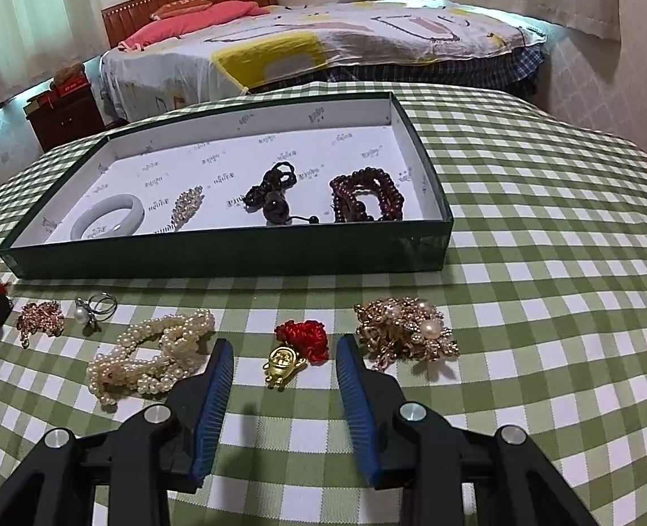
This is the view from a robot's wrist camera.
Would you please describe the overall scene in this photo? Several pieces of jewellery and hair accessories are laid out on a checked tablecloth, some of them inside a shallow open box. The dark jaws of a gripper reach in from the bottom of the view, and a bedroom can be seen behind the table.
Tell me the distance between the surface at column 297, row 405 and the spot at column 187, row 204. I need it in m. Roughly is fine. 0.18 meters
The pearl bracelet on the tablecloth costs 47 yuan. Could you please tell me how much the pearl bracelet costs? It costs 47 yuan.
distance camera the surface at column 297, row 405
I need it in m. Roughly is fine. 0.14 meters
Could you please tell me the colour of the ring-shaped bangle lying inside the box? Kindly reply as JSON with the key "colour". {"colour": "white"}
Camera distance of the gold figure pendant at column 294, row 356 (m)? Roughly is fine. 0.15 meters
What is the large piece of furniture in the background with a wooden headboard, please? It is a bed.
